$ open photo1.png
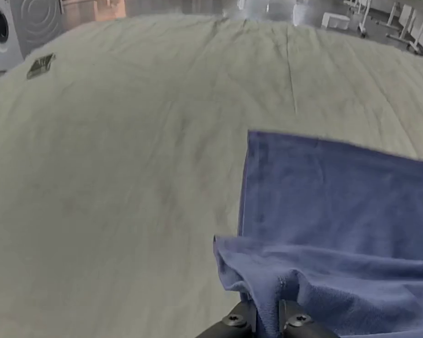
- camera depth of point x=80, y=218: 278 mm
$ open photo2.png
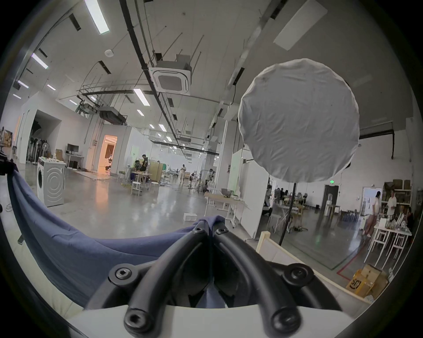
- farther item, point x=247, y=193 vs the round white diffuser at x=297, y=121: point x=247, y=193
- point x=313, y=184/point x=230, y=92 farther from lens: point x=313, y=184
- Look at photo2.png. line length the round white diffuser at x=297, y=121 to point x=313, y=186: 9117 mm
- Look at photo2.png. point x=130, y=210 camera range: 2544 mm
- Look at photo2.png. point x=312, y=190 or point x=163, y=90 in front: point x=163, y=90
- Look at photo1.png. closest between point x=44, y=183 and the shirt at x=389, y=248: the shirt at x=389, y=248
